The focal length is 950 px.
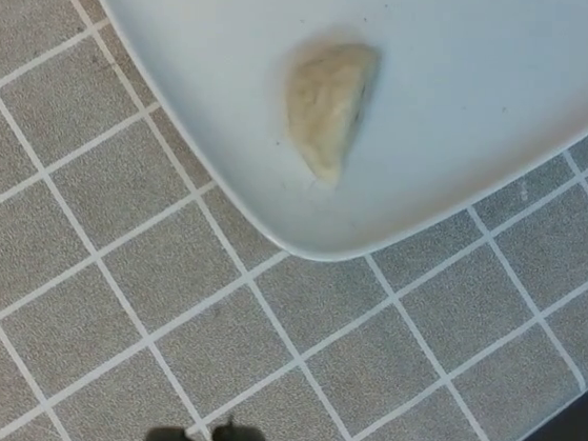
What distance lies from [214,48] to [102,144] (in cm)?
5.9

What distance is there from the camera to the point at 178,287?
37.6 cm

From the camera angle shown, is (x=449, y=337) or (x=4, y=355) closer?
(x=4, y=355)

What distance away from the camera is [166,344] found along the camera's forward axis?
0.373m

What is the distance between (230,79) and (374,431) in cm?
15.4

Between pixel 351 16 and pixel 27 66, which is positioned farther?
pixel 351 16

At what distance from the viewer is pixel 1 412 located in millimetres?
355

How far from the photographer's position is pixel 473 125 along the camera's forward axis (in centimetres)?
40.5

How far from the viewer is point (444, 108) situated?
1.322ft

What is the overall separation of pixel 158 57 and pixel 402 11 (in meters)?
0.104

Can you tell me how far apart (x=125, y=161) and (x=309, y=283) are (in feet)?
0.294

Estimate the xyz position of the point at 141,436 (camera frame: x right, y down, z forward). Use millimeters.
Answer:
(-60, 85, 366)

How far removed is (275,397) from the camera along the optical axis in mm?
380

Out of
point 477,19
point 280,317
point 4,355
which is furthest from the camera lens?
point 477,19

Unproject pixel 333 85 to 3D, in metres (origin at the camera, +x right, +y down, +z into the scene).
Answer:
(0.015, -0.052, 0.376)

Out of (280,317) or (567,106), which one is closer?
(280,317)

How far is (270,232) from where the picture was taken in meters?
0.358

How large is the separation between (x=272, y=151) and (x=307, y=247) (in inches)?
1.74

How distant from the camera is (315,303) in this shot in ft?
1.273

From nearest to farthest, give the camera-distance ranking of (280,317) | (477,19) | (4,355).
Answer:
(4,355) < (280,317) < (477,19)

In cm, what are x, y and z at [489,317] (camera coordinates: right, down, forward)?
(8.0, 4.0, 40.4)

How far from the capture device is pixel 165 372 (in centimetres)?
37.1

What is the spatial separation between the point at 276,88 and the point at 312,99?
1.8cm
